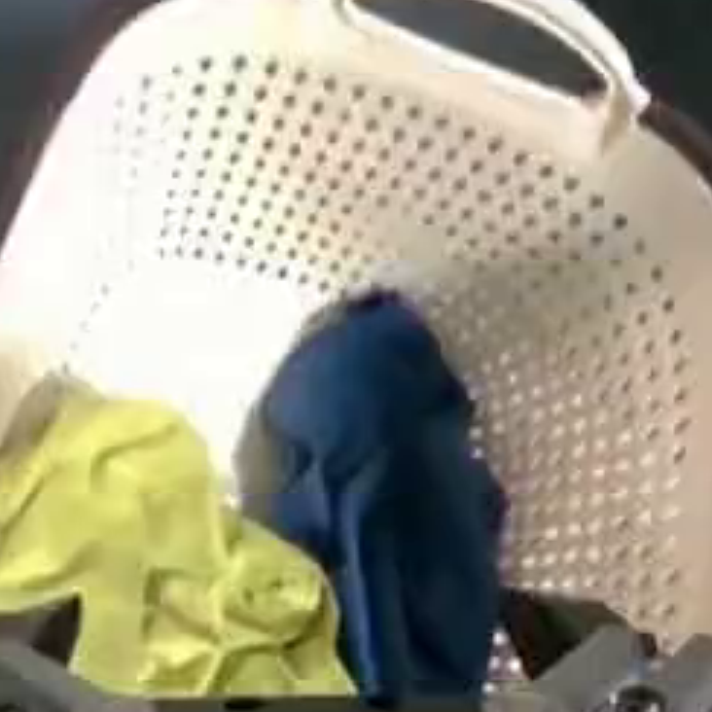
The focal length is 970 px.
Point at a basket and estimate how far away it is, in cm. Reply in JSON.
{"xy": [634, 363], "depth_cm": 44.5}
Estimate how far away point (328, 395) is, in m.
0.514
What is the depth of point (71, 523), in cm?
41.6
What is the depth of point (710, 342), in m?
0.405
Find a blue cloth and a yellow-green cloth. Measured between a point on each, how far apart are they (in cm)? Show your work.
Blue cloth: pixel (383, 482), depth ≈ 50.2 cm
Yellow-green cloth: pixel (126, 541), depth ≈ 42.6 cm
Difference across the image ≈ 12.5 cm
Depth difference = 50.2 - 42.6 = 7.6 cm
Distance = √(difference across the image² + depth difference²) = √(12.5² + 7.6²) = 14.6 cm
